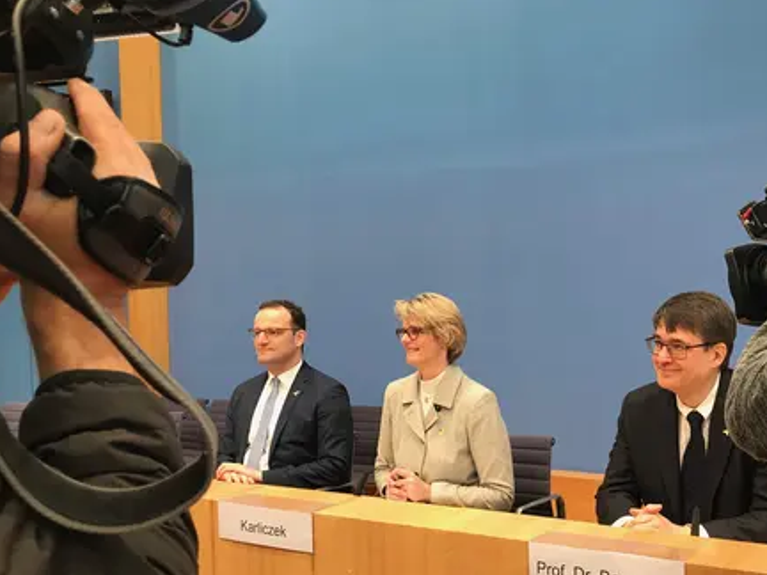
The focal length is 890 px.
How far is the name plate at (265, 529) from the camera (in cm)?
188.8
